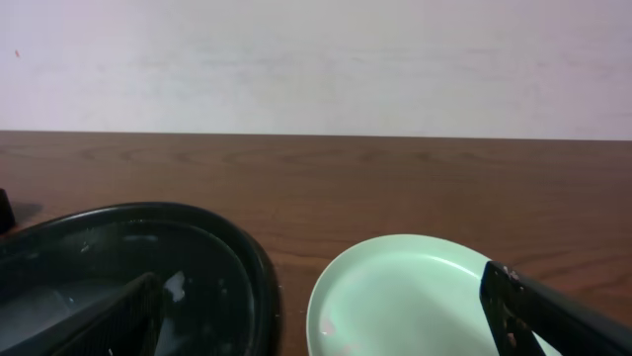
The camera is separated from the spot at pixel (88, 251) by 35.7 cm.
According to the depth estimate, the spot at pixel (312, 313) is 25.4 cm from the camera.
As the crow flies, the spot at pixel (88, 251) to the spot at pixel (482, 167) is 54.4 cm.
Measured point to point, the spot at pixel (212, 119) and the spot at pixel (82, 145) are 26.3 cm apart.
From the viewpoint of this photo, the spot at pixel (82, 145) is 62.8 cm away.
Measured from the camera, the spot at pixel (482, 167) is 49.7 cm away.
